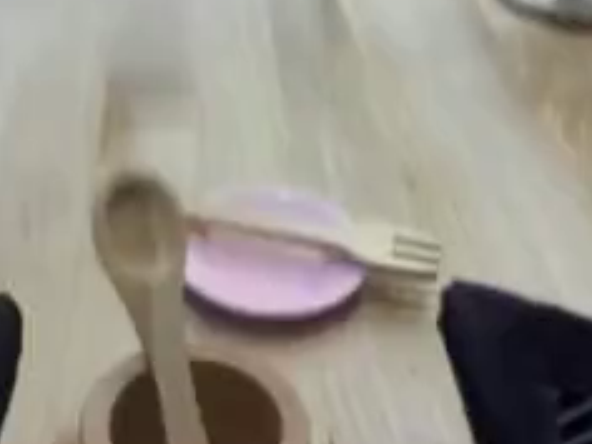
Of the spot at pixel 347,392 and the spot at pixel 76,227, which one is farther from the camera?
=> spot at pixel 76,227
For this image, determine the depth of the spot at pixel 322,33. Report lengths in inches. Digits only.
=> 20.9
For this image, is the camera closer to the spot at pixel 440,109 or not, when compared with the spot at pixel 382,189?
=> No.
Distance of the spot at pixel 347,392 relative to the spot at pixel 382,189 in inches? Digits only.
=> 4.9
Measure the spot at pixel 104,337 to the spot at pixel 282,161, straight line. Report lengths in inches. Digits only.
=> 5.4
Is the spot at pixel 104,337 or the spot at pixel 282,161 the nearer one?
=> spot at pixel 104,337
